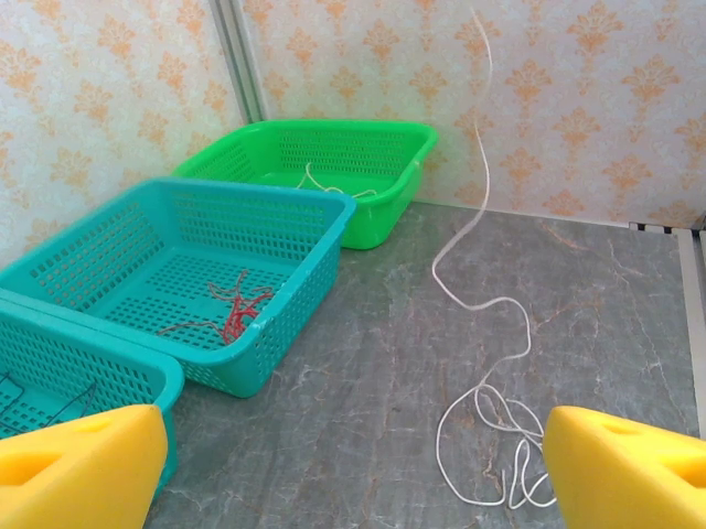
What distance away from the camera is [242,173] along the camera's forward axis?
78.5 cm

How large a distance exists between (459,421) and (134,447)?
33.6 cm

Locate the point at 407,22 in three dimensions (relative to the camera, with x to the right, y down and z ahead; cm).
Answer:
(8.6, -34.7, 61.5)

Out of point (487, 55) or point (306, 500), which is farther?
point (487, 55)

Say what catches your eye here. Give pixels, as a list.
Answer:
- white cable (487, 181)

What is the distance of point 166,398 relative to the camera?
0.30 metres

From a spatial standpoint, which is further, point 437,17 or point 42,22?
point 437,17

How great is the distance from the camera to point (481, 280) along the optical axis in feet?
1.69

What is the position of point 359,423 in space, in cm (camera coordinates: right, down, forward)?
(1.0, 14.1, 38.6)

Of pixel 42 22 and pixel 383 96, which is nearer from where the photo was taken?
pixel 42 22

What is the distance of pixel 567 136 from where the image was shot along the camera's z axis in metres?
0.60

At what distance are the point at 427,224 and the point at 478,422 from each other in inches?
12.62

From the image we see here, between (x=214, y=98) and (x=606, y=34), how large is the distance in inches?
23.24

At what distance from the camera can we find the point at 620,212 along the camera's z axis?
62.8 cm

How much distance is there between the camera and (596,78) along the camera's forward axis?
0.55 metres

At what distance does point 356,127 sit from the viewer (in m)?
0.72

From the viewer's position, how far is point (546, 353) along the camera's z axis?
0.42 meters

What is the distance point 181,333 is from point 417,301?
0.915ft
